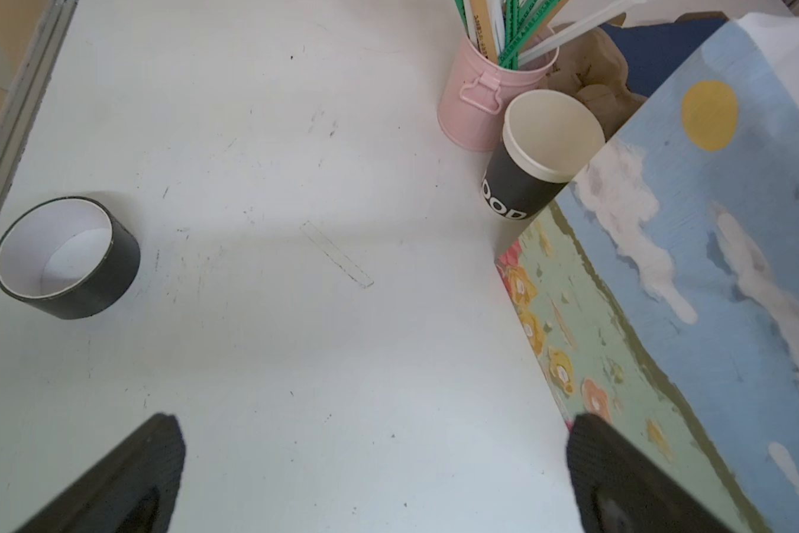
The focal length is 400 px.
- the pink cup in-plane gripper correction: Right: 0.110 m; up: 0.018 m.
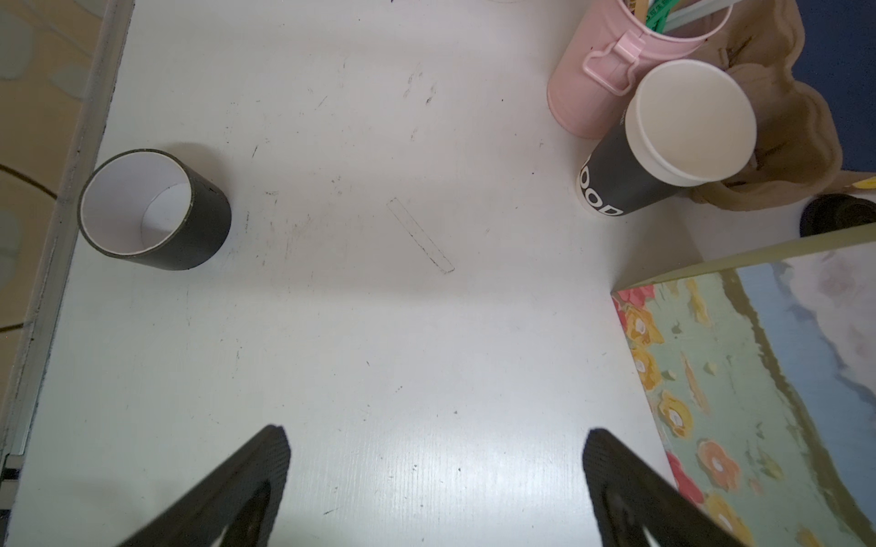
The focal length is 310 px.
- the pink cup in-plane gripper correction: Right: 0.143 m; up: 0.126 m.
